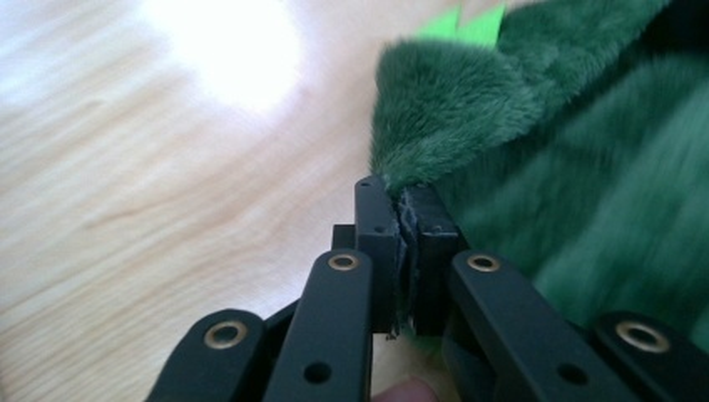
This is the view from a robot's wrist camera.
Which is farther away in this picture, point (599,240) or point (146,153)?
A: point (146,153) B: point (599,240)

A

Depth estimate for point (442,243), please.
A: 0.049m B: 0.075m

B

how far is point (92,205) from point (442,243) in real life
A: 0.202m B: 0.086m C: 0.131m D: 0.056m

C

